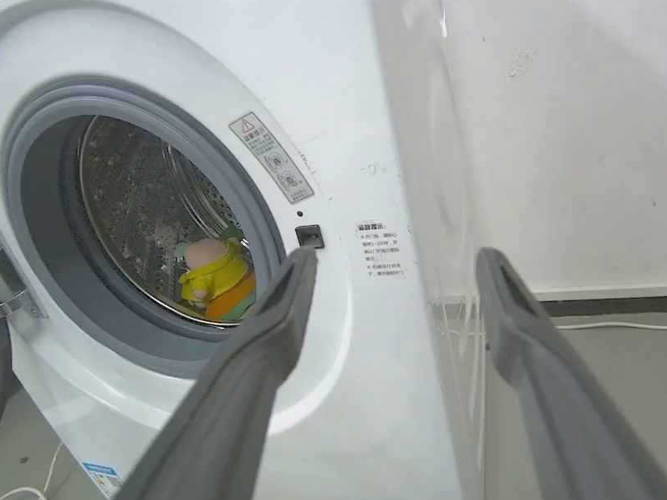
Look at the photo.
nearer item, pixel x=64, y=420 vs pixel x=515, y=325: pixel x=515, y=325
Euclidean pixel x=201, y=418–pixel x=515, y=325: 2.5 in
pixel x=443, y=266 camera distance: 15.5 in
camera range to pixel x=201, y=418: 2.8 in
depth reading for pixel x=27, y=143: 16.9 in
